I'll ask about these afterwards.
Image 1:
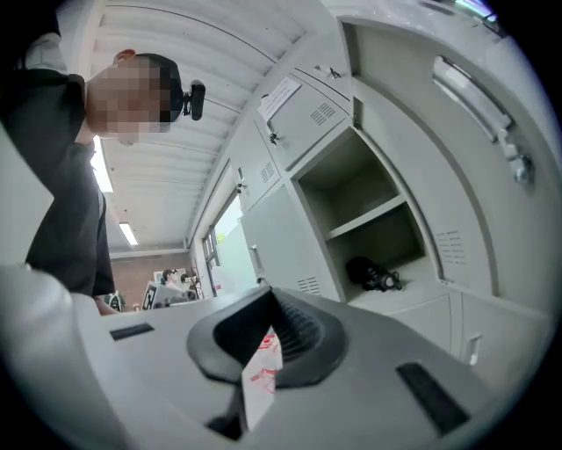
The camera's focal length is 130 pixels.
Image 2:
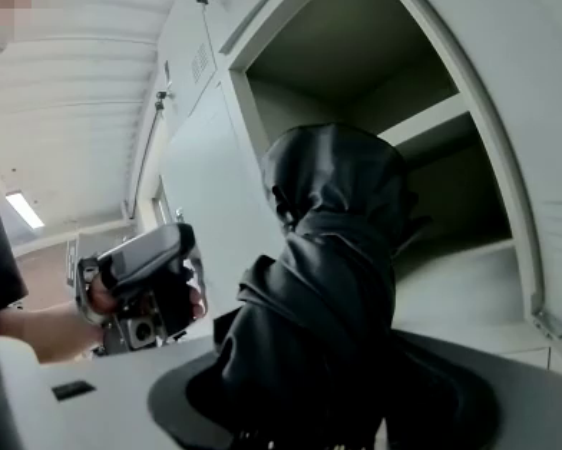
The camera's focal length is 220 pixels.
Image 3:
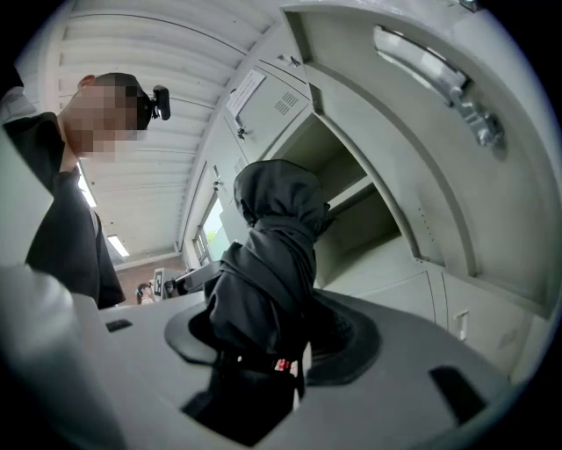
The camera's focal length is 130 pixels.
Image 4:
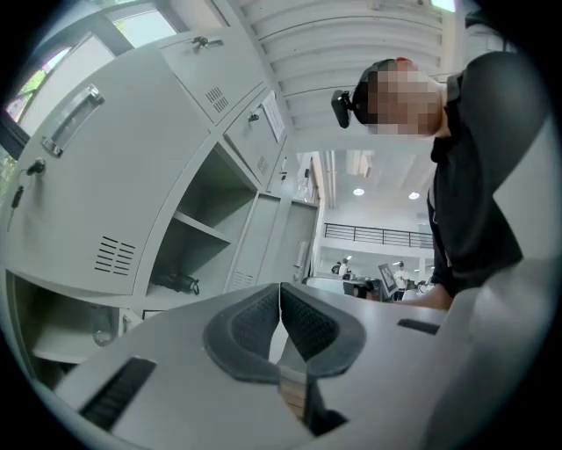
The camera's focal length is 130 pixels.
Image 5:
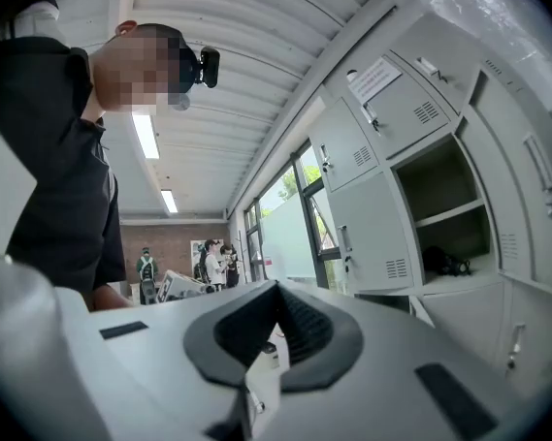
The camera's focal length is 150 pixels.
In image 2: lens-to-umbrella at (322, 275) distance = 93 mm
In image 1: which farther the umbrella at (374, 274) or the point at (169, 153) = the point at (169, 153)
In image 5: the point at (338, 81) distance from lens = 1016 mm
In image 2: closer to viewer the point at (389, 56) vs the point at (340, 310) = the point at (340, 310)
